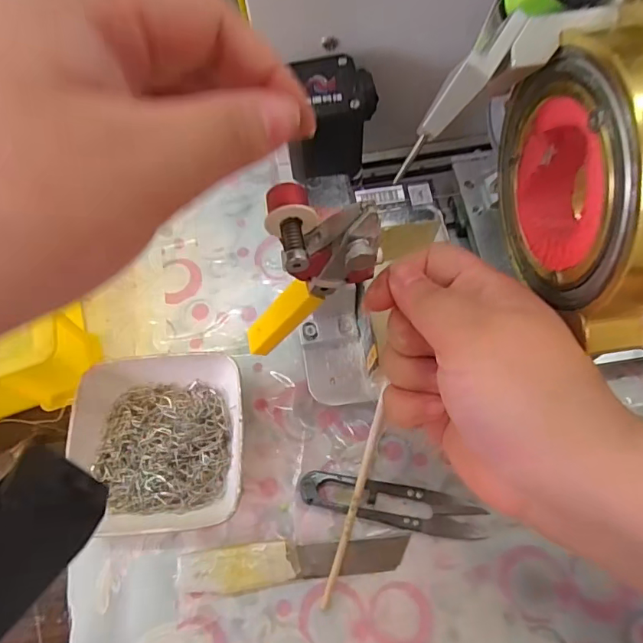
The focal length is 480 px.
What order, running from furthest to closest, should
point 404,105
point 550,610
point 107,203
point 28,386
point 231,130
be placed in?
point 404,105 → point 28,386 → point 550,610 → point 231,130 → point 107,203

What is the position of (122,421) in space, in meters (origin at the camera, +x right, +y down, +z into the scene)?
(-0.118, 0.059, 0.286)

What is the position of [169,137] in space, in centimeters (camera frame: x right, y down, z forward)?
(-3.2, -3.8, 10.1)

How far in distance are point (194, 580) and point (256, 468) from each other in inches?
2.53

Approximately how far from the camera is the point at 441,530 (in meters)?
0.268

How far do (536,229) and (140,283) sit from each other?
0.834 ft

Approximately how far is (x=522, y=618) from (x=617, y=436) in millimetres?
145

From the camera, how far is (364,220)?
0.171 m

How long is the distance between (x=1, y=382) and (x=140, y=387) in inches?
2.90

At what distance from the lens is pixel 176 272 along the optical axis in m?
0.336

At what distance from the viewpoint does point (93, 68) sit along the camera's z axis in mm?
98

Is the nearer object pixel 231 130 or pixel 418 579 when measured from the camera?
pixel 231 130

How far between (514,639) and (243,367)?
0.207 m

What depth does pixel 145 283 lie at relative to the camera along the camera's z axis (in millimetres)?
334

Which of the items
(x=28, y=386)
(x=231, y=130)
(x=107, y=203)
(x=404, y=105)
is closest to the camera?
(x=107, y=203)

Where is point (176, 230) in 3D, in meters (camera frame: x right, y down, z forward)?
(-0.105, -0.065, 0.349)

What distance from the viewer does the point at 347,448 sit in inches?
11.37

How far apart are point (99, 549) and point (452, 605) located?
0.194 metres

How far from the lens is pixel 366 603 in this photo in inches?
10.07

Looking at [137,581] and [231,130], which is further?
[137,581]

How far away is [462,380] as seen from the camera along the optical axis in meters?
0.172

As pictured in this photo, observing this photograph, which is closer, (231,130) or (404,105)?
(231,130)

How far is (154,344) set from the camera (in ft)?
1.036
